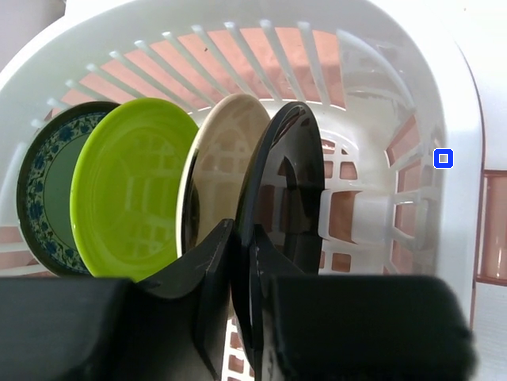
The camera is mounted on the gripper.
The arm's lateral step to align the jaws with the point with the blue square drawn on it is 2.9 in right.
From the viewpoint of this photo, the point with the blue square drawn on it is 4.3 in away.
